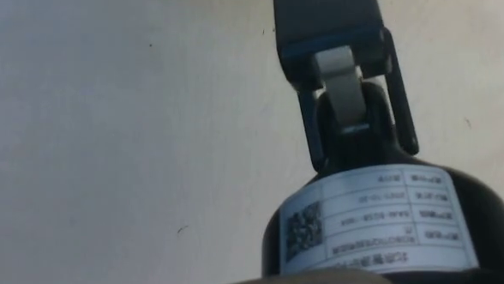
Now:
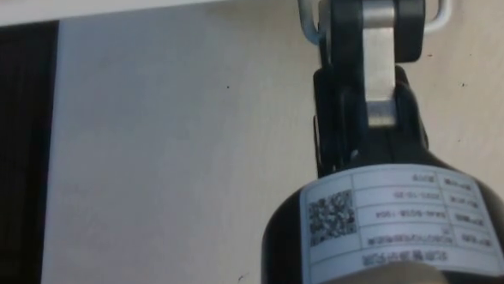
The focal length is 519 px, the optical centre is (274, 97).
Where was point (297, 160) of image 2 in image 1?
[226, 114]
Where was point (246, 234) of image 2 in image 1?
[182, 188]
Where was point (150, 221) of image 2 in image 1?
[84, 181]
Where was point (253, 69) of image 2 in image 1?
[175, 25]
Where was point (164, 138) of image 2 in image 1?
[89, 99]
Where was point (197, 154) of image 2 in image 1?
[125, 113]
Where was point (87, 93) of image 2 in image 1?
[4, 57]
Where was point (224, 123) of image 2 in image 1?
[150, 82]
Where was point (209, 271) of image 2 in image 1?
[148, 224]
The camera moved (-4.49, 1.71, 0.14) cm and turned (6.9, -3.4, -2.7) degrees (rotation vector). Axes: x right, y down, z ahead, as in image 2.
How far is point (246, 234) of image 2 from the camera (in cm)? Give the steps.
In image 1: (182, 188)
Lens distortion: small
With the camera's turn undone = (182, 188) rotated by (-6.9, 3.4, 2.7) degrees = (206, 249)
Shift in x = 206 - 246 = -40 px
Pixels from centre = 206 - 274 = -68 px
Depth = (focal length * move right - pixels from centre * move ahead) / shift = (519 * (-4.49) - (-68) * 0.14) / (-40) = (-2330.31 - (-9.52)) / (-40) = -2320.79 / (-40) = 58.0 cm
